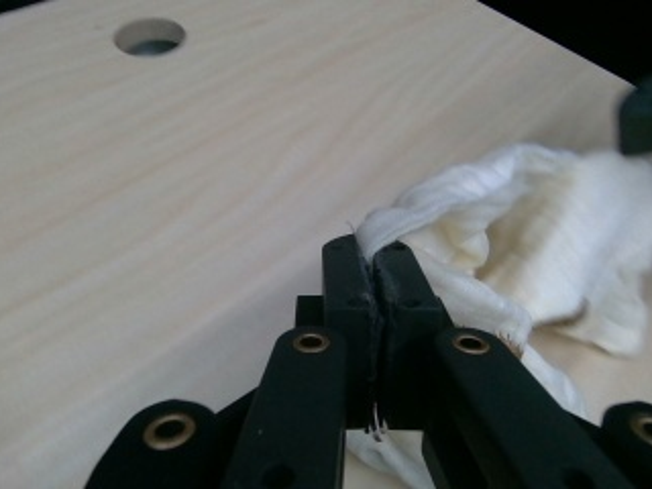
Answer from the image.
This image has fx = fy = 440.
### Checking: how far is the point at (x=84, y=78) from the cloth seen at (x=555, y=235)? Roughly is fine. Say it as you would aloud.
twenty-nine centimetres

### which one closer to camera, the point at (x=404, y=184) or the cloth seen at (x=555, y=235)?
the cloth seen at (x=555, y=235)

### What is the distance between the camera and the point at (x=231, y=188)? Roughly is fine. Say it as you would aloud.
twenty-five centimetres

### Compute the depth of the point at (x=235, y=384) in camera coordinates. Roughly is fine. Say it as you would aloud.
nineteen centimetres

